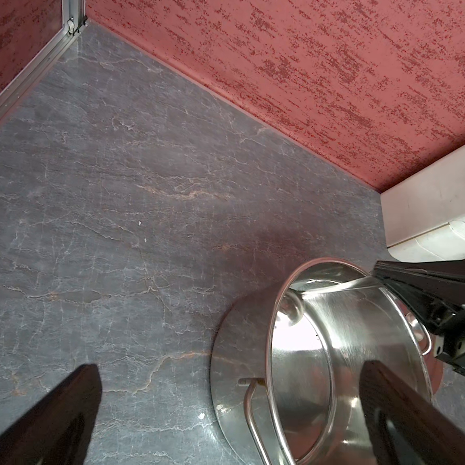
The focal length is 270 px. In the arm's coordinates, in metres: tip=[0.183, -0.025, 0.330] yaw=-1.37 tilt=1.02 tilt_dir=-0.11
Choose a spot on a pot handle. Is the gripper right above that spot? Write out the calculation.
Pot handle: at (253, 381)
Spot straight below the gripper: (119, 373)
Gap right in the image ≈ 0.115 m
Gap up in the image ≈ -0.007 m
Image right, in the arm's axes = (cos(yaw), sin(yaw)) = (cos(-1.37), sin(-1.37)) = (0.199, -0.980)
Image up, in the arm's axes = (-sin(yaw), cos(yaw)) = (0.980, 0.199)
Move = gap right · image right + gap up · image up = 0.115 · (0.199, -0.980) + (-0.007) · (0.980, 0.199) = (0.016, -0.114) m
Goal = tip + move = (0.183, -0.025) + (0.016, -0.114) = (0.199, -0.139) m
Distance to move = √(0.016² + (-0.114)²) = 0.115 m
Lined up (within 0.02 m)? 0.115 ≥ 0.02, so no
